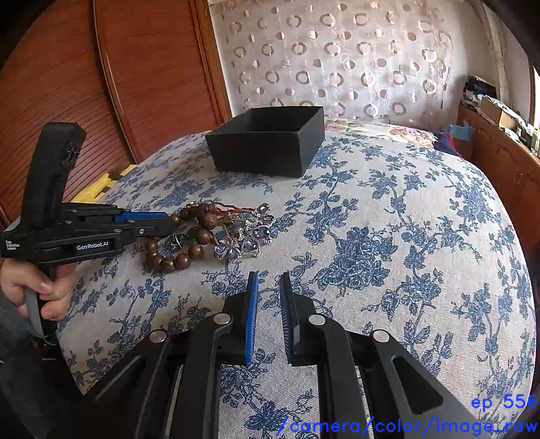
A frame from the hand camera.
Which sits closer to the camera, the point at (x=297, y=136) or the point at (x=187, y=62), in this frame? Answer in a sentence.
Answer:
Between the point at (x=297, y=136) and the point at (x=187, y=62), the lens is nearest to the point at (x=297, y=136).
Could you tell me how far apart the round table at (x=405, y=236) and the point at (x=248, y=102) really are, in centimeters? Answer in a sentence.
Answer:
The Euclidean distance from the round table at (x=405, y=236) to the point at (x=248, y=102) measures 238.2 cm.
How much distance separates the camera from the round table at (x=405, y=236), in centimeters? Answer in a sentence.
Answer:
The camera is separated from the round table at (x=405, y=236) by 15.0 cm.
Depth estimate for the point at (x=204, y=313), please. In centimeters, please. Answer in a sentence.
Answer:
Judging by eye, the point at (x=204, y=313) is 13.4 cm from the camera.
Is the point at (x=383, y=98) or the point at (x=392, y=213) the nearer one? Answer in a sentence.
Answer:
The point at (x=383, y=98) and the point at (x=392, y=213) differ in depth, and the closer of them is the point at (x=392, y=213).
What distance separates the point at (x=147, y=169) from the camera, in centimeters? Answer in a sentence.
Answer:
The camera sees the point at (x=147, y=169) at a depth of 36.6 cm.
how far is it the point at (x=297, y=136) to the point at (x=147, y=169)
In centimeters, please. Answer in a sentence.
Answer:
A string stretched from the point at (x=297, y=136) to the point at (x=147, y=169) would measure 33.0 cm.
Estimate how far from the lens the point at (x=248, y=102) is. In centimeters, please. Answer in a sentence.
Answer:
The z-distance from the camera to the point at (x=248, y=102) is 203.4 cm.
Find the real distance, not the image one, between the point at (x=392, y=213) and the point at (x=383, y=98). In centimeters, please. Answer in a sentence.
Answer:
A straight line from the point at (x=392, y=213) to the point at (x=383, y=98) would be 200.8 cm long.
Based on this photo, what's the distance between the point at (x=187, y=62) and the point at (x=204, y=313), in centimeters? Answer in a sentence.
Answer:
The distance separating the point at (x=187, y=62) and the point at (x=204, y=313) is roughly 137.1 cm.
